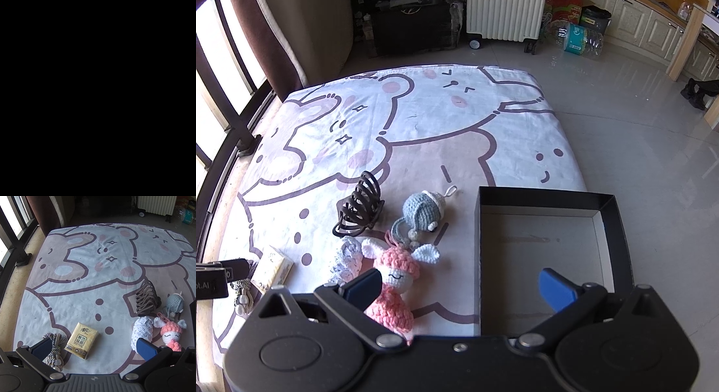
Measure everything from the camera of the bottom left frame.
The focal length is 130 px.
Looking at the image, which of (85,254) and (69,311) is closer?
(69,311)

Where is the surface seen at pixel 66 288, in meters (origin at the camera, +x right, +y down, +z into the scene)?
(-0.092, -0.018, 0.378)

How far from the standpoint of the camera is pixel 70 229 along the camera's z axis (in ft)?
1.782

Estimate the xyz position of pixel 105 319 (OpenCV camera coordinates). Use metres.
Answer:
(0.019, 0.064, 0.320)

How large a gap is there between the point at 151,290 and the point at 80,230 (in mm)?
423

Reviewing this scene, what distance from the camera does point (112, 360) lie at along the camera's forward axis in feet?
0.879

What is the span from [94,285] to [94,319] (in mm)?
103

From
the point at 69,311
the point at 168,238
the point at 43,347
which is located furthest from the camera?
the point at 168,238

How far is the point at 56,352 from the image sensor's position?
0.864 feet

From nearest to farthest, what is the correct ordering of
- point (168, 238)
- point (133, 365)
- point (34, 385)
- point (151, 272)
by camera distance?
point (34, 385) < point (133, 365) < point (151, 272) < point (168, 238)

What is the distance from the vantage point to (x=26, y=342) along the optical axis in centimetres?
30.3

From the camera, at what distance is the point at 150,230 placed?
1.714 feet

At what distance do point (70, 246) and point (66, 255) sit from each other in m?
0.053

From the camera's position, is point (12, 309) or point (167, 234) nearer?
point (12, 309)

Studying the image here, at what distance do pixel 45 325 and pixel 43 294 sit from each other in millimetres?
104

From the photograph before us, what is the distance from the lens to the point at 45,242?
52.8 centimetres

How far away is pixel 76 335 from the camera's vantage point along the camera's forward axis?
0.915 ft

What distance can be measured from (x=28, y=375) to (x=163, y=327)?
297mm

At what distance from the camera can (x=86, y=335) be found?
0.277m

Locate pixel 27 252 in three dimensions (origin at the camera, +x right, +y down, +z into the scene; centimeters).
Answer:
(-37.6, -23.4, 59.6)

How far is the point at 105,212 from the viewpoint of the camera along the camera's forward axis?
906 mm

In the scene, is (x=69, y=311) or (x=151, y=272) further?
(x=151, y=272)

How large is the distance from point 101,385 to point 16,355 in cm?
6.8
